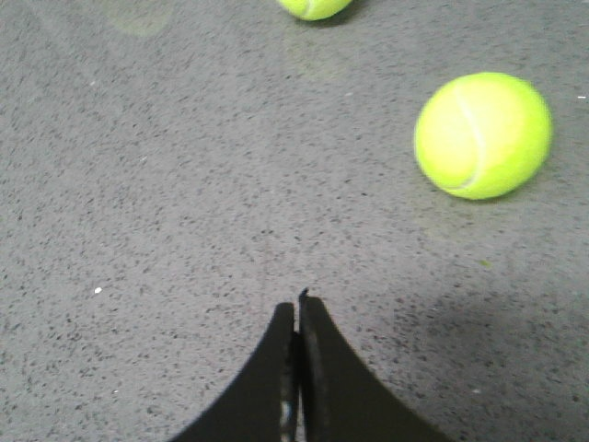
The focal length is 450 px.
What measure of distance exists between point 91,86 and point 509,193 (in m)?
0.316

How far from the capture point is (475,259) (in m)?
0.252

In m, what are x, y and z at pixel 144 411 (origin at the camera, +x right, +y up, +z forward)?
(-0.079, -0.107, 0.243)

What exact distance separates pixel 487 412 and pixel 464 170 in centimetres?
11.7

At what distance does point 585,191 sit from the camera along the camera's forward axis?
0.853 feet

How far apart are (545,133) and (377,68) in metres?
0.132

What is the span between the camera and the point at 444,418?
0.220m

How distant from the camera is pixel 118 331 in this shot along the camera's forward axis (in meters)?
0.266

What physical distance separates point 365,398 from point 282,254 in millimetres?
201

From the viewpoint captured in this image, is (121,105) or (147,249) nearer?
(147,249)

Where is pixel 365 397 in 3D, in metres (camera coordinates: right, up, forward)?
(0.012, -0.029, 0.072)

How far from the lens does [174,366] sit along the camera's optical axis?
0.826 ft

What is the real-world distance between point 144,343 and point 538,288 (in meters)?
0.217

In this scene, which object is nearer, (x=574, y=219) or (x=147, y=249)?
(x=574, y=219)

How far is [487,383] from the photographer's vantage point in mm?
224

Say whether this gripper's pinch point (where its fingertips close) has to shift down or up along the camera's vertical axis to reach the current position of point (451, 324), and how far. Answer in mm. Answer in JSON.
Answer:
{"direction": "down", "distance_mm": 28}

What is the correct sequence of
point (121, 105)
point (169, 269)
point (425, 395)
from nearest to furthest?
1. point (425, 395)
2. point (169, 269)
3. point (121, 105)

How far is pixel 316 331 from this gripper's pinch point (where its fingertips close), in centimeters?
2.3

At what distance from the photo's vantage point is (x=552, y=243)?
249 millimetres

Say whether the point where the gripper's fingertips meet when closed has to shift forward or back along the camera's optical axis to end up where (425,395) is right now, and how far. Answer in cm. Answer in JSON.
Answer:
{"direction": "forward", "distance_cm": 10.9}

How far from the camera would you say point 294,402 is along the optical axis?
0.232 ft

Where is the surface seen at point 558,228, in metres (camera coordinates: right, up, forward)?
(0.147, -0.010, 0.253)

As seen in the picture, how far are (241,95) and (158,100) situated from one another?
2.55 inches

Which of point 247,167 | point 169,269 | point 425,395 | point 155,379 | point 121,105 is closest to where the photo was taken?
point 425,395

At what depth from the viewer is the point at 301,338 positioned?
95 millimetres

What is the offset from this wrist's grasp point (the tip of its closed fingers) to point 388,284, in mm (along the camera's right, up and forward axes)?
(51, -9, 137)

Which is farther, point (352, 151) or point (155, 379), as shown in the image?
point (352, 151)
